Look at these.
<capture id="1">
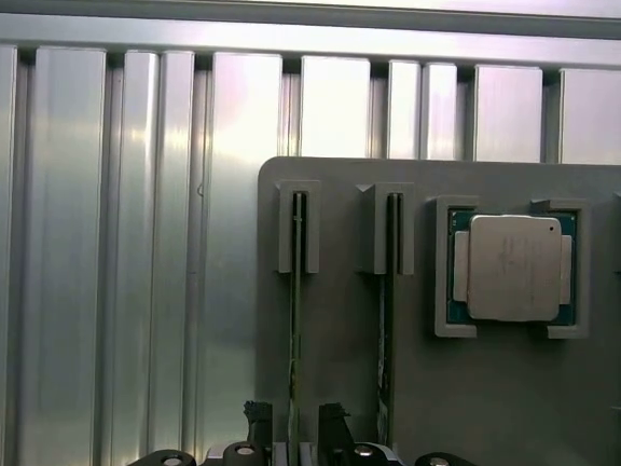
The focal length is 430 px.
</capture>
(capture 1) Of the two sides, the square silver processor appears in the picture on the right.
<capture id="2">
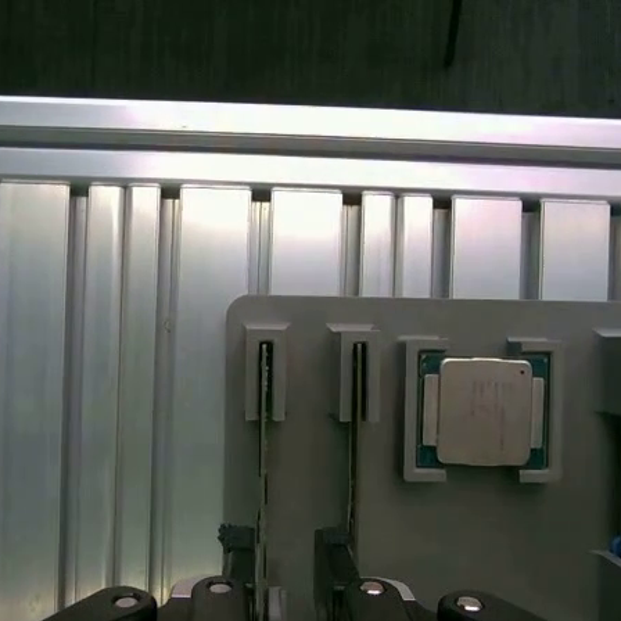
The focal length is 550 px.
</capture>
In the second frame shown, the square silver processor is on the right.
